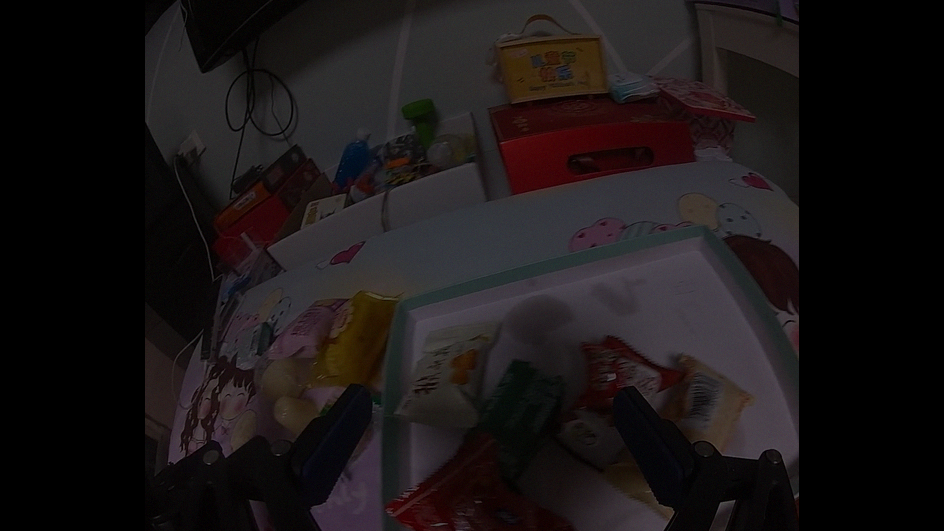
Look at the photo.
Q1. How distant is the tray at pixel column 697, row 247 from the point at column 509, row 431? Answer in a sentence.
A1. That's roughly 9.3 inches.

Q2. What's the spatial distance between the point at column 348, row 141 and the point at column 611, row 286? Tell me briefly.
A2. Around 27.0 inches.

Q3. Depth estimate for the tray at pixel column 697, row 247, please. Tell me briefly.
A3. 8.4 inches.

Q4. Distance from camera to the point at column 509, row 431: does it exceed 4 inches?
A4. Yes.

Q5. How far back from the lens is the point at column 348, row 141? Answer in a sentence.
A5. I'd say 25.2 inches.

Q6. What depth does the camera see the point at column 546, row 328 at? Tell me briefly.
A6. Roughly 8.5 inches.

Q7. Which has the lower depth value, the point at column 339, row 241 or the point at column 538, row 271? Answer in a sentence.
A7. The point at column 538, row 271 is closer to the camera.

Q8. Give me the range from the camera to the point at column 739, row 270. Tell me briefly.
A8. Depth: 6.3 inches.

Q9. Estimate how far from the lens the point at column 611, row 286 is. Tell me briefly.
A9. Looks like 8.8 inches.

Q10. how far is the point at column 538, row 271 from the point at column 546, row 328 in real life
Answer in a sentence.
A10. That's roughly 1.9 inches.

